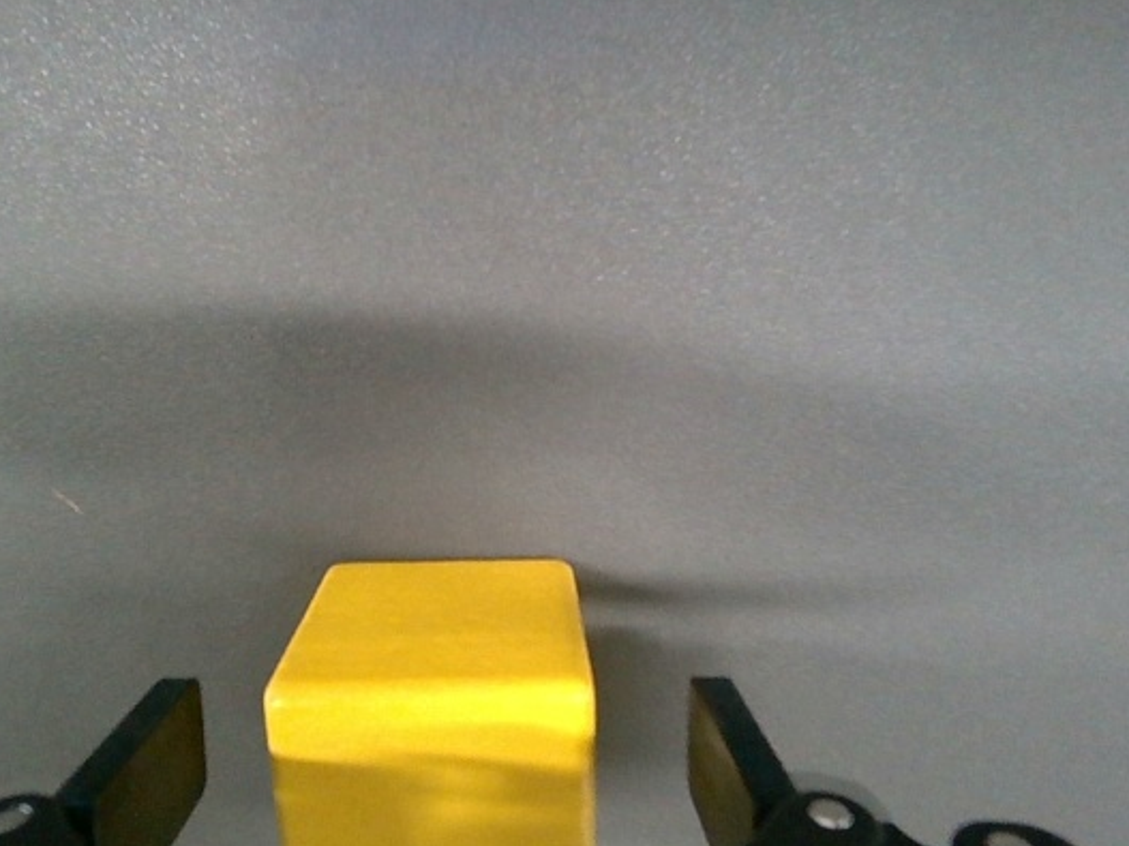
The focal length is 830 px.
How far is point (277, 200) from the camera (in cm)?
15.4
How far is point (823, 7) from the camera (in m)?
0.147
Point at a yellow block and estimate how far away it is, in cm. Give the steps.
Location: (431, 709)
Opposite edges: (268, 743), (592, 743)
Size in pixels = 592 - 268 = 324 px
Physical size ≈ 4.8 cm
Depth = focal length × physical size / size in pixels = 830 × 4.8 / 324 = 12.3 cm
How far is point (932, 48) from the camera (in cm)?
14.8
